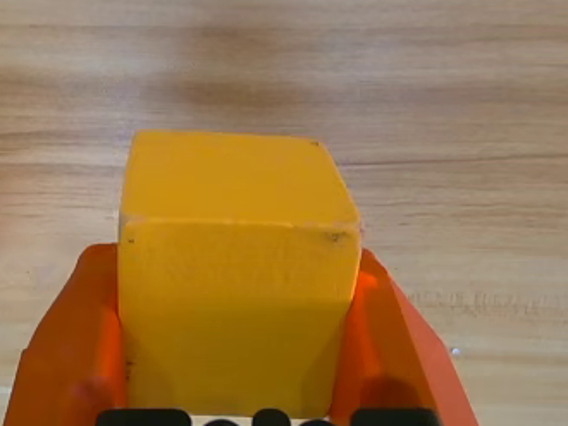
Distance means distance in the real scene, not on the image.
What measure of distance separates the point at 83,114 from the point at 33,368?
0.432 ft

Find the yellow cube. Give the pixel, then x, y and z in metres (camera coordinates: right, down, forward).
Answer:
(238,267), at (-0.008, 0.009, 0.113)

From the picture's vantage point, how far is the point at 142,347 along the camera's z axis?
0.386 feet

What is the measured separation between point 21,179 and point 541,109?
17.2 cm

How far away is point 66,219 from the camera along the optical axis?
0.749 feet

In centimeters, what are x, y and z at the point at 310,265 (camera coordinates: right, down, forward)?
(0.4, 0.9, 11.5)

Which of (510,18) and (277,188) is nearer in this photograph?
(277,188)

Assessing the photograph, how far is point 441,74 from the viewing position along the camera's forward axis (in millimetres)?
220

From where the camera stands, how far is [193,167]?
0.125 metres

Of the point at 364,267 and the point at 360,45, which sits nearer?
the point at 364,267

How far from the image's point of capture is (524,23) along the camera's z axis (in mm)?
217

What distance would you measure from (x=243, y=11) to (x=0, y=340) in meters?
0.150

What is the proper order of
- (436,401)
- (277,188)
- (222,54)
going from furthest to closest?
(222,54) → (277,188) → (436,401)

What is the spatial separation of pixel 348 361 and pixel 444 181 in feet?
0.421

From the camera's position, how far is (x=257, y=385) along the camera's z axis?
12.4cm

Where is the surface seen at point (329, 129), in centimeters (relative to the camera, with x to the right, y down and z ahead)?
(1.4, -2.7, 22.4)

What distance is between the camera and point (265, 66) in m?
0.214

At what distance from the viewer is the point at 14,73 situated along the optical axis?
20.8 centimetres
